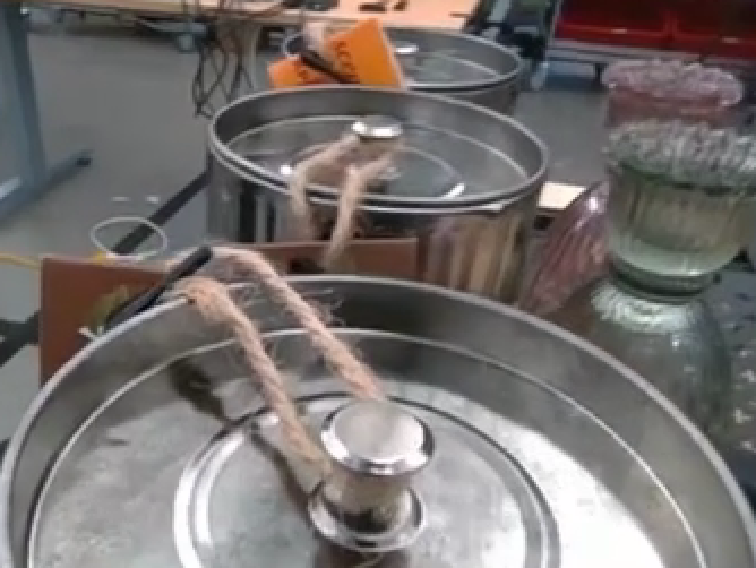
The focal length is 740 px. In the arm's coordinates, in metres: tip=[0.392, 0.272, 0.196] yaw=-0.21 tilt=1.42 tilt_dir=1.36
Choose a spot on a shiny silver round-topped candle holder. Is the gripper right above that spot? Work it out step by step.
Shiny silver round-topped candle holder: at (381, 508)
Where the gripper would land: (361, 449)
Gap right in the picture ≈ 0.000 m
Gap up in the picture ≈ -0.027 m
Picture right, in the arm's axes = (cos(yaw), sin(yaw)) = (cos(-0.21), sin(-0.21)) = (0.978, -0.208)
Picture up, in the arm's axes = (-sin(yaw), cos(yaw)) = (0.208, 0.978)
Move = gap right × picture right + gap up × picture up = 0.000 × (0.978, -0.208) + (-0.027) × (0.208, 0.978) = (-0.006, -0.026) m
Goal = tip + move = (0.392, 0.272) + (-0.006, -0.026) = (0.386, 0.246) m
Length of the move = √((-0.006)² + (-0.026)²) = 0.027 m
Lined up (within 0.02 m)? 0.027 ≥ 0.02, so no
